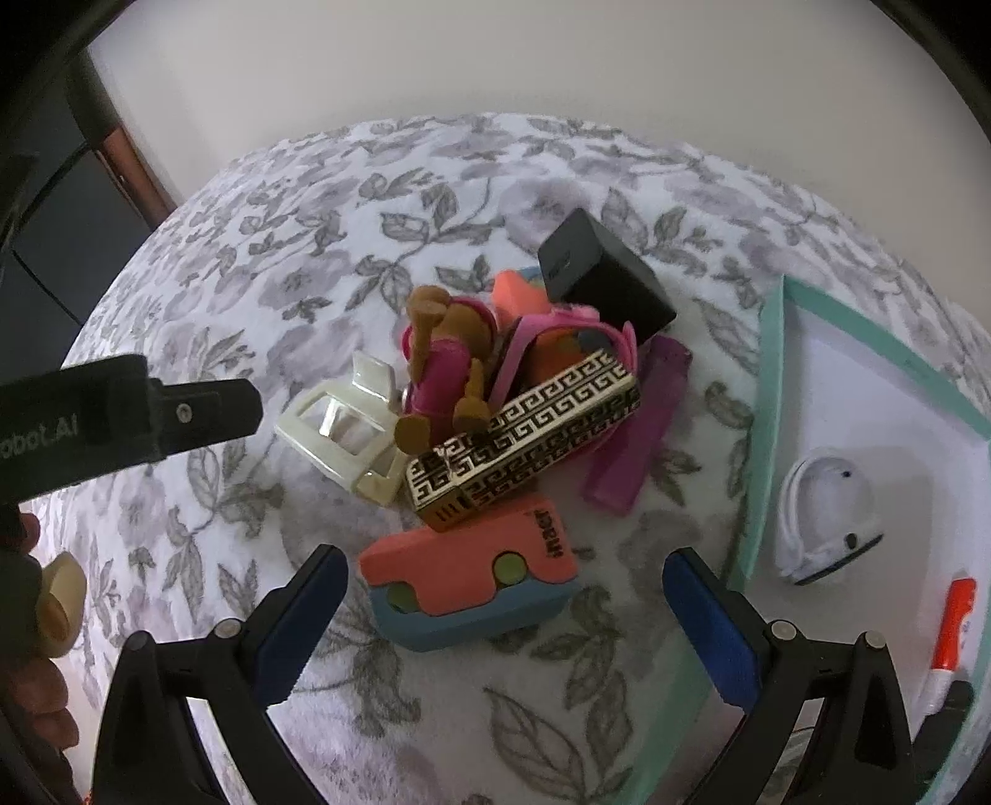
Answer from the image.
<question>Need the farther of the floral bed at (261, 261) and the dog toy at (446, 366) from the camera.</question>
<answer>The floral bed</answer>
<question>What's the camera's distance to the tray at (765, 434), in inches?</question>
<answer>5 inches</answer>
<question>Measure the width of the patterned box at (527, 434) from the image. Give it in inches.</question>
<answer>1 inch</answer>
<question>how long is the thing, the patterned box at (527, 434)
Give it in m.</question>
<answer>0.08 meters</answer>
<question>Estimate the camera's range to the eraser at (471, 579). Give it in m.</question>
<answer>0.11 meters</answer>
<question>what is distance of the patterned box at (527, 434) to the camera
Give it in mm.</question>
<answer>115 millimeters</answer>
